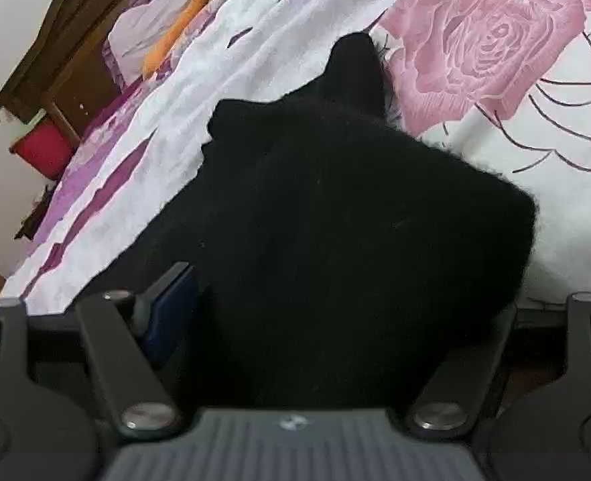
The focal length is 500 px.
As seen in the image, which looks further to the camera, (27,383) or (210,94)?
(210,94)

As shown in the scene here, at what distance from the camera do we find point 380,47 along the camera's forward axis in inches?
8.76

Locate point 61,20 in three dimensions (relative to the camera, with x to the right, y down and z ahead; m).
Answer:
(-1.035, -0.921, 1.850)

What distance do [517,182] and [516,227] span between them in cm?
4.3

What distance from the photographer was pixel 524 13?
0.156 metres

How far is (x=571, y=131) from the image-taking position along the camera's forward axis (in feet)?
0.374

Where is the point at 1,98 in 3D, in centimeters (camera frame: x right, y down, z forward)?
(-140.5, -62.0, 200.6)

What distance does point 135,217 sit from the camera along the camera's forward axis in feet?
1.233

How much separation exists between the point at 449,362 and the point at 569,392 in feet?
0.066

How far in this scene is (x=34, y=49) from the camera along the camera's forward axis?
1.894m

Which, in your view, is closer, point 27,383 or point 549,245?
point 27,383

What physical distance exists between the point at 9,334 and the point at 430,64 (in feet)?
0.568

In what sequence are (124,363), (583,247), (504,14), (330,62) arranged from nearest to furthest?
(124,363) < (583,247) < (504,14) < (330,62)

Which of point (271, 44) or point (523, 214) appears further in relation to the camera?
point (271, 44)

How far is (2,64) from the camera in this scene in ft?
6.417

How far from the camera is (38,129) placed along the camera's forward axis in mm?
1947

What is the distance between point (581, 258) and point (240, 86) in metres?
0.281

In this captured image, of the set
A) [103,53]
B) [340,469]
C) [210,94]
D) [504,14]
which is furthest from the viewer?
[103,53]

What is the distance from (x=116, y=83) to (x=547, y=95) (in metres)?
2.023

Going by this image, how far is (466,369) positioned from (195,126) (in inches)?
12.34

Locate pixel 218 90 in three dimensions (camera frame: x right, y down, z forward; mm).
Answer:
(-58, -111, 358)

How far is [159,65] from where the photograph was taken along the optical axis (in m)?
1.405

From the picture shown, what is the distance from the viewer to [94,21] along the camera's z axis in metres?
1.863
